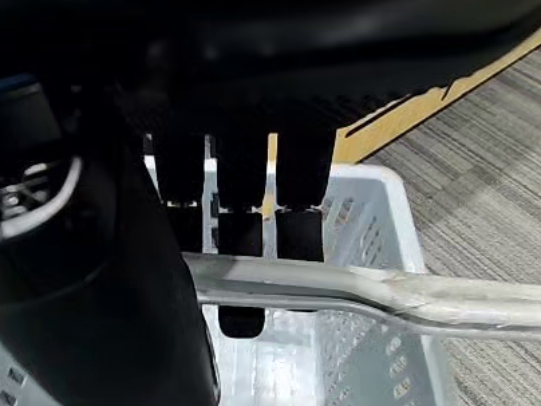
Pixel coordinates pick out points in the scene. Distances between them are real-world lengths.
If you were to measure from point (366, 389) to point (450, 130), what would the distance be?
95.0 cm

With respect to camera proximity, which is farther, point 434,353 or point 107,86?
point 434,353

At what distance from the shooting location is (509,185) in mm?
1004

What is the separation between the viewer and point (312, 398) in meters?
0.416

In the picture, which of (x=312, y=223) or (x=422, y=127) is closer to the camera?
(x=312, y=223)

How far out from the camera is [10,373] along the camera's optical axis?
0.222 meters

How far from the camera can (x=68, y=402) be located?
2.72 inches

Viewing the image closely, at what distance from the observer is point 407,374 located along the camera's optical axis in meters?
0.255

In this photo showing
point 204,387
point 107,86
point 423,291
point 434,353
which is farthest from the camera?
point 434,353

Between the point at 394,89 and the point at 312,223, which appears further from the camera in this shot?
the point at 312,223

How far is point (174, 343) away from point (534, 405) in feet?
2.564

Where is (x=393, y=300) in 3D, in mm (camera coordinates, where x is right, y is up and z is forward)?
(29, -24, 101)

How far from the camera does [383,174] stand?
33.5 cm

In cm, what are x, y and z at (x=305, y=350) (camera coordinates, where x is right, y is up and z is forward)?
(4.0, -16.6, 44.8)

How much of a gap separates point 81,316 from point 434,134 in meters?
1.160

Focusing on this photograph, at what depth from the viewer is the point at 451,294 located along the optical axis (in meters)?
0.110

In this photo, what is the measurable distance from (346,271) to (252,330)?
45mm

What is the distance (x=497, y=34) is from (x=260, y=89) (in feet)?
0.115

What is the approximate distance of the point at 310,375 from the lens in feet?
1.412

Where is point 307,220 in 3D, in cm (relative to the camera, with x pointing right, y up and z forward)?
(1.1, -0.6, 12.7)

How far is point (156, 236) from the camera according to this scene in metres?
0.070

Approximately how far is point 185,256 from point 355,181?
256mm

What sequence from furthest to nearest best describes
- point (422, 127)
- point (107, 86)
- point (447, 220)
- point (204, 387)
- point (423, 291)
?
point (422, 127), point (447, 220), point (423, 291), point (204, 387), point (107, 86)
